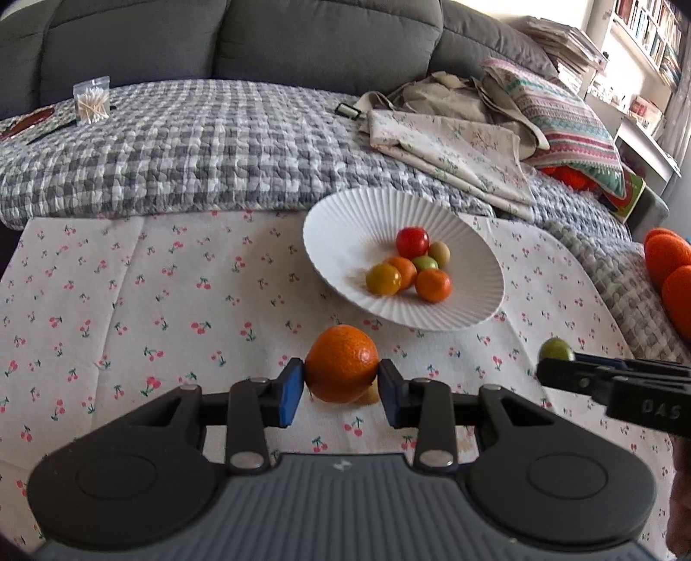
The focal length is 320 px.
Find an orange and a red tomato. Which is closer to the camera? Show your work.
Orange: pixel (432, 285), depth ≈ 29.3 cm
Red tomato: pixel (411, 240), depth ≈ 33.9 cm
Comparison: 29.3 < 33.9
Closer to the camera: orange
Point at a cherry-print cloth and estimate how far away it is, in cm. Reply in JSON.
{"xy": [118, 312], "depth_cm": 24.0}
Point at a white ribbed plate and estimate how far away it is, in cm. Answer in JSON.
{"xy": [351, 228], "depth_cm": 35.2}
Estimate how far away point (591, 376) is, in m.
0.130
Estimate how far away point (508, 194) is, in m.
0.464
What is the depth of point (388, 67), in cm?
69.1
